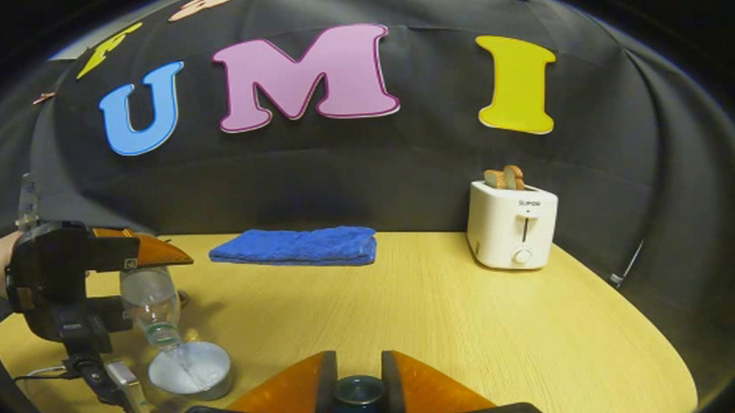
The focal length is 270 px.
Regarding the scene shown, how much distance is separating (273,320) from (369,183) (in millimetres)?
381

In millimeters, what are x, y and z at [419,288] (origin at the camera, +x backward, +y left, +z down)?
(-368, -76, 132)

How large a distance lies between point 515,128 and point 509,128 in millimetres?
16

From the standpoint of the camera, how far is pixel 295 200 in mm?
609

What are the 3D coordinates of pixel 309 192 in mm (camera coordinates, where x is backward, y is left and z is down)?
(-598, 129, -39)

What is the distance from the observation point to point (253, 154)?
554 millimetres

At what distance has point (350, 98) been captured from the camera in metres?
0.48

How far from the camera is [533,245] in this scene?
1.265 ft

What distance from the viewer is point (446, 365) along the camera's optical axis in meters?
0.20

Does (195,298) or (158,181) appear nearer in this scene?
(195,298)

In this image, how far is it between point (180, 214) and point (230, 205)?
20.1 centimetres

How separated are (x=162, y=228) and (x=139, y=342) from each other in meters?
0.60

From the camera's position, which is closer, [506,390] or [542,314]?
[506,390]

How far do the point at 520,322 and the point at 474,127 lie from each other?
1.386ft

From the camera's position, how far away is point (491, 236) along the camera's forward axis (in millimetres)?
408

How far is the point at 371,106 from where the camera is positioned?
48.9cm

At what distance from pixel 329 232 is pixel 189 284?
12.86 inches

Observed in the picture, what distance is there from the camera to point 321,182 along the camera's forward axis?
58.4 centimetres

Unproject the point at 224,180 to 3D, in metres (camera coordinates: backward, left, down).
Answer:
(-0.588, 0.347, -0.094)

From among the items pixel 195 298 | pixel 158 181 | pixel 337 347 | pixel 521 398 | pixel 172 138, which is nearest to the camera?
pixel 521 398

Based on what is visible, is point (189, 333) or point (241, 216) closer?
point (189, 333)

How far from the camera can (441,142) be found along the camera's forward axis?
521mm

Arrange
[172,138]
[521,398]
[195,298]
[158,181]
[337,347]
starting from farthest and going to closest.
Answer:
[158,181] > [172,138] > [195,298] > [337,347] > [521,398]
